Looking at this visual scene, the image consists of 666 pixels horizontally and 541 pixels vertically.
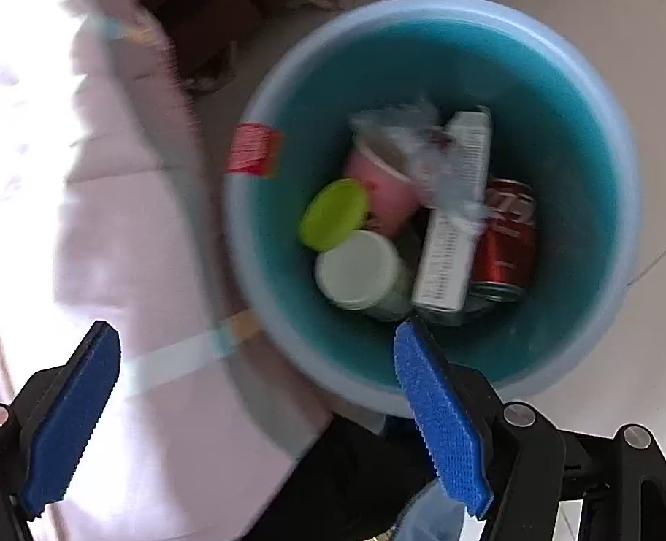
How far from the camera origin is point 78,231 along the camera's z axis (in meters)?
0.196

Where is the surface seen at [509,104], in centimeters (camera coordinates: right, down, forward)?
(13.4, -11.6, 29.6)

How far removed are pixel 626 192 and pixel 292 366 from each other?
206 mm

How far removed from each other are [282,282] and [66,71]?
180 mm

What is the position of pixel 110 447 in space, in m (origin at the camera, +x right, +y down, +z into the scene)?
(-0.102, 0.089, 0.186)

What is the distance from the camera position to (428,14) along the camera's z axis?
0.757ft

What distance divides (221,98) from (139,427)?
26.44 inches

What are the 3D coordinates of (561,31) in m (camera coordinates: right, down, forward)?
(0.402, -0.376, 0.605)

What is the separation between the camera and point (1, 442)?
0.198 ft

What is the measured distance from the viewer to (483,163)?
308 millimetres

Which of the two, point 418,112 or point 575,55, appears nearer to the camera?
point 575,55

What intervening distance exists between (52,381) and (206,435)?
0.125 metres

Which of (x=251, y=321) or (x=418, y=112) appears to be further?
(x=418, y=112)

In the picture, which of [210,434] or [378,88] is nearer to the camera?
[210,434]

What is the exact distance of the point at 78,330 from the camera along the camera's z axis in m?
0.193

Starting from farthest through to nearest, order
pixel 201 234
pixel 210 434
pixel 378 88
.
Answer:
pixel 378 88 > pixel 201 234 > pixel 210 434

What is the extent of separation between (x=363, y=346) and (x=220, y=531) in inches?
5.70

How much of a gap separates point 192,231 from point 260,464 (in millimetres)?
124

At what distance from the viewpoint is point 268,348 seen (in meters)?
0.247

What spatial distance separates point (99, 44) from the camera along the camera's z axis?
0.215 m

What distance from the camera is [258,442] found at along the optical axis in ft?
0.704

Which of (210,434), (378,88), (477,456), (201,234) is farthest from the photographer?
(378,88)

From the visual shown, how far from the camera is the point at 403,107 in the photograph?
1.045ft
